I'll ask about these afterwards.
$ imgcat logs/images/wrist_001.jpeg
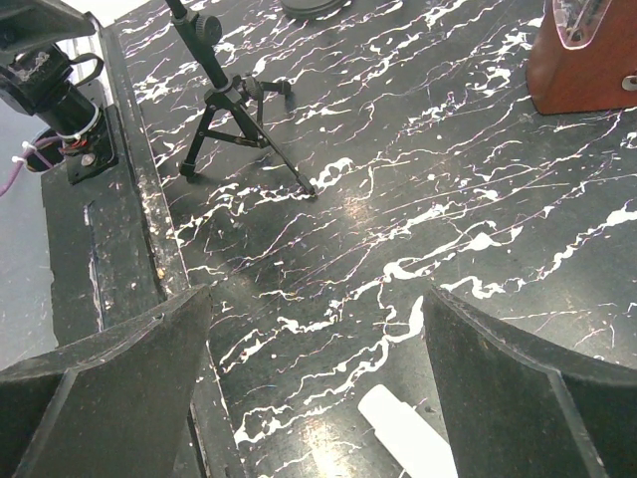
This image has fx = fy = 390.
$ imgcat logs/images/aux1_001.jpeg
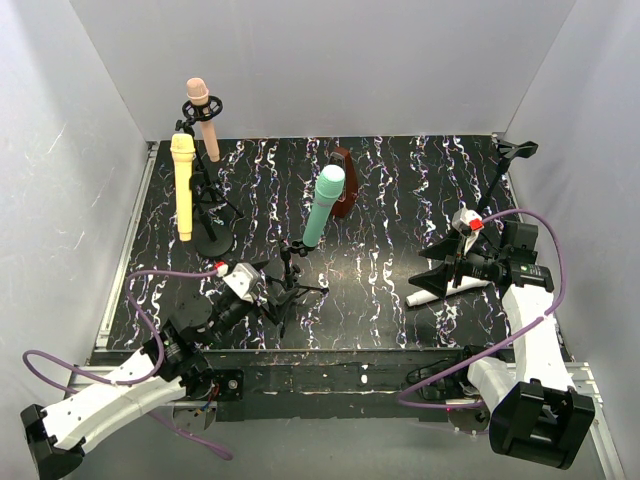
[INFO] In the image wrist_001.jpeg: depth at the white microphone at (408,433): 258 mm
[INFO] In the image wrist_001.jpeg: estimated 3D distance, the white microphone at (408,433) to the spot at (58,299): 387 mm
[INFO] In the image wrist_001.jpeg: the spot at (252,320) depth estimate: 352 mm
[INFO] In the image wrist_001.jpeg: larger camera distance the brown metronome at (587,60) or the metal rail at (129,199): the metal rail
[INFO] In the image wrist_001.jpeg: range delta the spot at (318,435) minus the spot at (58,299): -127 mm
